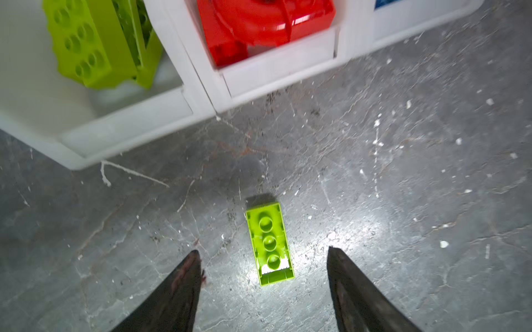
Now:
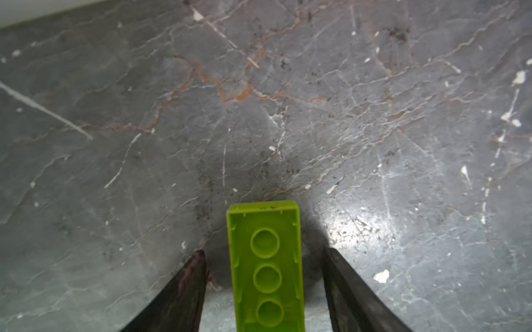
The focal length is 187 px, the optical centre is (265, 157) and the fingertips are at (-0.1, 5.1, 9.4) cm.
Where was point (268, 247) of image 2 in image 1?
[268, 227]
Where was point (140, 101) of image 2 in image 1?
[193, 163]
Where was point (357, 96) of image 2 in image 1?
[301, 144]
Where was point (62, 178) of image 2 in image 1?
[154, 210]
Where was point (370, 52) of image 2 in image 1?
[303, 122]
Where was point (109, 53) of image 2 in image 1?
[175, 142]
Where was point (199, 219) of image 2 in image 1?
[229, 220]
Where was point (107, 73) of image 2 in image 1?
[175, 152]
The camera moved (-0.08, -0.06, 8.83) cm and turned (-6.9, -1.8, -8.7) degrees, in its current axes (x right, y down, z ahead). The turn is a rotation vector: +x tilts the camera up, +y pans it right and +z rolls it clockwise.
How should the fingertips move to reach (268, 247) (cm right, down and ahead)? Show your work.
In image 1: (268, 227)
Lens distortion: small, but non-square pixels can throw off triangulation
Depth by eye ≈ 8.5 cm
Right of the camera ≈ 0.1 cm
Down from the camera ≈ 3.9 cm
From the fingertips = (right, down, depth) - fingertips = (0.1, 3.9, 8.5) - (-0.1, 5.1, 9.4) = (0.2, -1.2, -0.9) cm
Between the fingers? maybe
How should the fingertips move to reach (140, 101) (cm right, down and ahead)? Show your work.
In image 1: (193, 163)
Lens distortion: small
With the camera's turn undone = (193, 163) rotated by (6.9, 1.8, 8.7) degrees = (201, 130)
Shift in x = 201 - 140 = 61 px
Pixels from centre = 201 - 265 = -64 px
Depth = (focal length × move right - pixels from centre × move ahead) / shift = (187 × (-0.08) - (-64) × 8.83) / 61 = (-14.96 - (-565.12)) / 61 = 550.16 / 61 = 9.0 cm
Right of the camera ≈ -6.1 cm
Down from the camera ≈ -2.5 cm
From the fingertips = (right, down, depth) - fingertips = (-6.1, -2.5, 9.0) - (-0.1, 5.1, 9.4) = (-6.0, -7.6, -0.4) cm
Between the fingers? no
